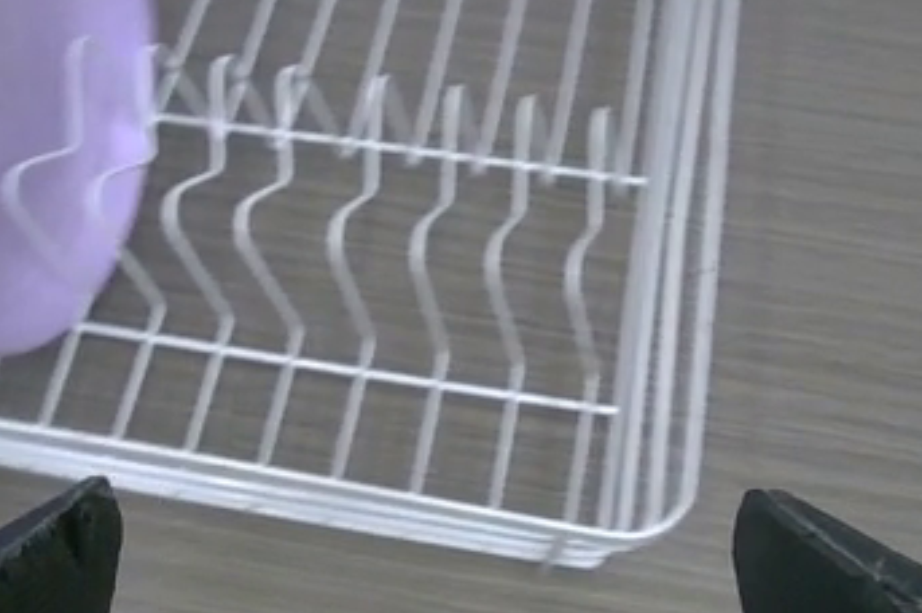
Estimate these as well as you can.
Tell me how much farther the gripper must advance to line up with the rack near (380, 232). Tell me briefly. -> Roughly 0.271 metres ahead of the tips.
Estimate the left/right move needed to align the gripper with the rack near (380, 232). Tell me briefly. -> Probably 0.031 metres left.
